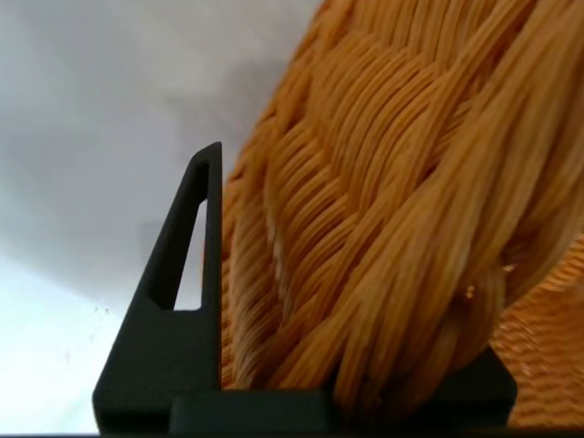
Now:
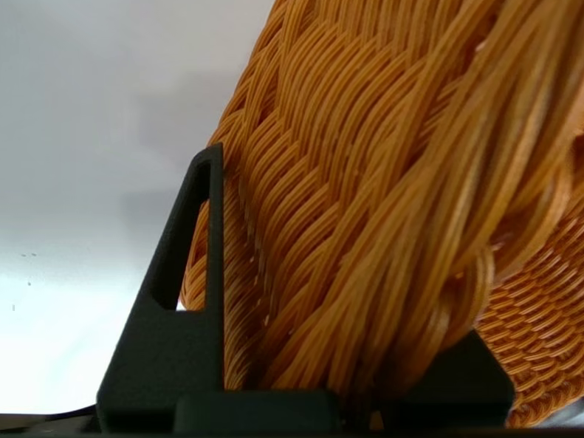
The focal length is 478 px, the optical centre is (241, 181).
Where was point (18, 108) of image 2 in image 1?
[152, 170]
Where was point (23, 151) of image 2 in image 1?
[140, 212]
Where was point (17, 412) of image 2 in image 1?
out of view
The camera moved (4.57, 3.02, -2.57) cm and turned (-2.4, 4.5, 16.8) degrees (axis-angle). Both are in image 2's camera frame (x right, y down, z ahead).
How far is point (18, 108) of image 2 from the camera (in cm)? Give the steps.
In image 1: (152, 170)
Lens distortion: small
With the camera's turn undone = (152, 170) rotated by (2.4, -4.5, -16.8) degrees = (111, 182)
Shift in x = 111 - 18 = 93 px
Pixels from centre = 111 - 241 = -130 px
Depth = (focal length × move right - pixels from centre × move ahead) / shift = (478 × 4.57 - (-130) × (-2.57)) / 93 = (2184.46 - 334.1) / 93 = 1850.36 / 93 = 19.9 cm
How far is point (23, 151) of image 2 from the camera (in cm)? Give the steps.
In image 1: (140, 212)
Lens distortion: small
With the camera's turn undone = (140, 212) rotated by (2.4, -4.5, -16.8) degrees = (112, 226)
Shift in x = 112 - 23 = 89 px
Pixels from centre = 112 - 241 = -129 px
Depth = (focal length × move right - pixels from centre × move ahead) / shift = (478 × 4.57 - (-129) × (-2.57)) / 89 = (2184.46 - 331.53) / 89 = 1852.93 / 89 = 20.8 cm
